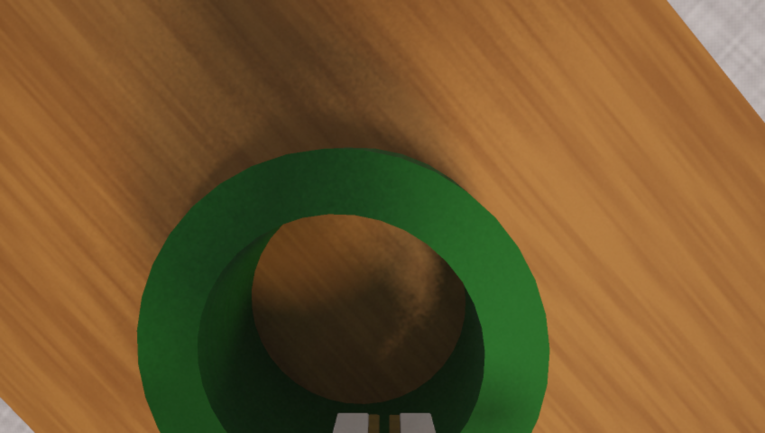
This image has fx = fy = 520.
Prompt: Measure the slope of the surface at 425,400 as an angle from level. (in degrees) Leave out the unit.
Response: 90

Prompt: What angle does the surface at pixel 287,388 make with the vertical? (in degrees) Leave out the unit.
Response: 0

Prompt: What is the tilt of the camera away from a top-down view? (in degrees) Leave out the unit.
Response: 8

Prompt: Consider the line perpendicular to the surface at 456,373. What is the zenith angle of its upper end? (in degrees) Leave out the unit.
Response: 90

